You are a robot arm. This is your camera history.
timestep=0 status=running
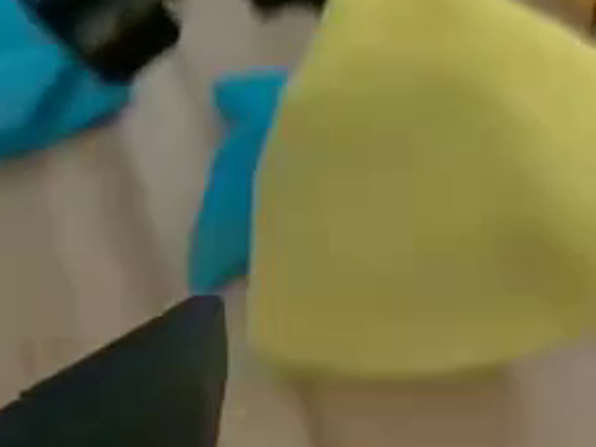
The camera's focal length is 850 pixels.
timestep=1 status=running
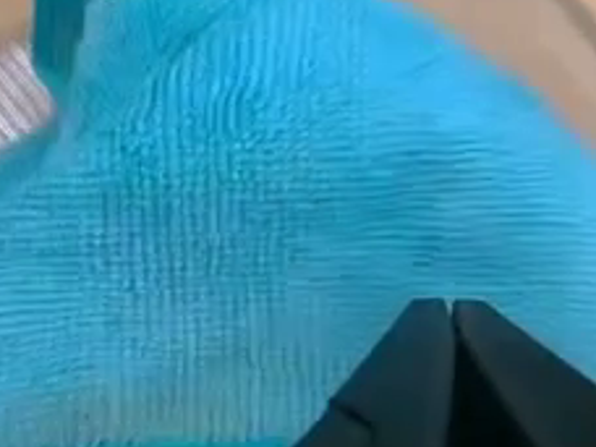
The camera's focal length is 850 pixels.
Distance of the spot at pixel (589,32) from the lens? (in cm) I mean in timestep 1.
The spot at pixel (589,32) lies at roughly 24.6 cm from the camera.
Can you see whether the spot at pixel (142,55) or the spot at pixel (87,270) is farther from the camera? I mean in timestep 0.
From the camera's viewpoint, the farther of the spot at pixel (142,55) and the spot at pixel (87,270) is the spot at pixel (87,270).
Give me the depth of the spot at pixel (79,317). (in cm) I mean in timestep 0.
From the lens, the spot at pixel (79,317) is about 41.4 cm away.
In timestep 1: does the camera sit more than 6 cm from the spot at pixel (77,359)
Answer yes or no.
Yes
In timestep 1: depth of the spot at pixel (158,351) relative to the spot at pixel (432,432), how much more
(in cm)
Seen from the camera, the spot at pixel (158,351) lies further off than the spot at pixel (432,432) by about 5.9 cm.
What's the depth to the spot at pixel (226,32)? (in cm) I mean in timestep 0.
The camera is separated from the spot at pixel (226,32) by 52.4 cm.
